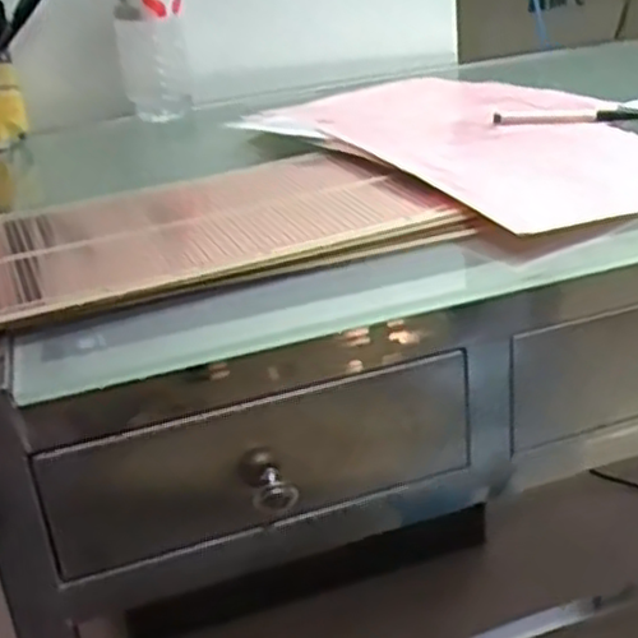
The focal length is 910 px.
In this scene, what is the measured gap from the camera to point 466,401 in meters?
0.549

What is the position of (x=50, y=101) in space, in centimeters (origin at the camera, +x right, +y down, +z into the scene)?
(-26.2, -21.3, 88.9)

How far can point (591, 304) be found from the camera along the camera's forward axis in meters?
0.557

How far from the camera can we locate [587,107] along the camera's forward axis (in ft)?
2.551

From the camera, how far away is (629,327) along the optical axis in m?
0.569

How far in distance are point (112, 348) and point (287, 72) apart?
61.2 centimetres

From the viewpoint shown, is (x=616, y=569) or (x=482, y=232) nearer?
(x=482, y=232)

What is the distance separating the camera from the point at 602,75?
40.17 inches

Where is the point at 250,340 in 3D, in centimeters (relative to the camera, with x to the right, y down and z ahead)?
(-3.7, 1.1, 49.9)

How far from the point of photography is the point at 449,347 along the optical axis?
53.2 cm

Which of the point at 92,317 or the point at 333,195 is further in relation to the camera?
the point at 333,195

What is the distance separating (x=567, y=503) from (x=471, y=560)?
0.160m

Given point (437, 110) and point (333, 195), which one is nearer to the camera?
point (333, 195)

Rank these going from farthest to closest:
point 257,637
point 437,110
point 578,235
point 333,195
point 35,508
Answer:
1. point 257,637
2. point 437,110
3. point 333,195
4. point 578,235
5. point 35,508

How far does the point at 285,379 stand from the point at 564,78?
69.5 cm

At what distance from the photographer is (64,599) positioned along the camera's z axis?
51.7 centimetres

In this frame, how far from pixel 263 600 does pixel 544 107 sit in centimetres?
80.8

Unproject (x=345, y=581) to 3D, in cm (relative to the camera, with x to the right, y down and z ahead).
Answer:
(3.8, 37.9, 133.1)

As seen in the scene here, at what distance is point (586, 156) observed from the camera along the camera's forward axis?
2.258ft

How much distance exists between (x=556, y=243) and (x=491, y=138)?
21.4cm

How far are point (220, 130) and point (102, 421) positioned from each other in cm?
61.7

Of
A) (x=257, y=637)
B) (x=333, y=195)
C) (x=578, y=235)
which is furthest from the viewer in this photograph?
(x=257, y=637)

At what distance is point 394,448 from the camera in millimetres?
603
